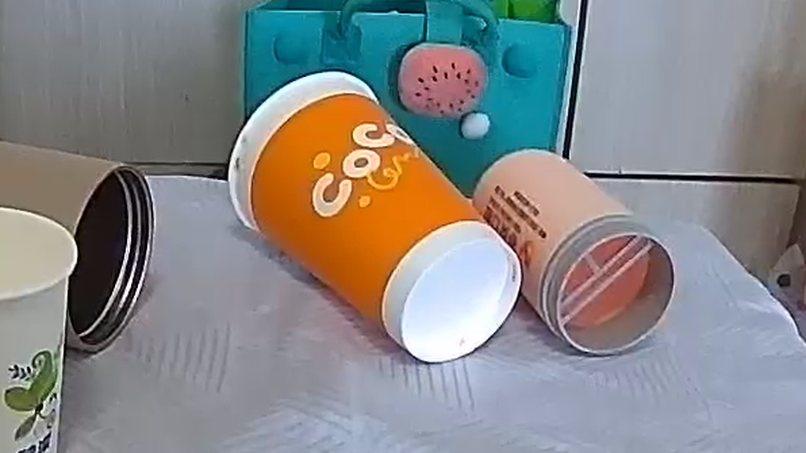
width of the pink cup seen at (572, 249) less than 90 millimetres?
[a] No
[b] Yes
b
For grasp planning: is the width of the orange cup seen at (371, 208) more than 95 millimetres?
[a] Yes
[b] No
b
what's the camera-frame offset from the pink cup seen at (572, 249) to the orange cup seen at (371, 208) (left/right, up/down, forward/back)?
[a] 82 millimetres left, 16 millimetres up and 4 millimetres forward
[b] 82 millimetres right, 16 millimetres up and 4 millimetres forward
a
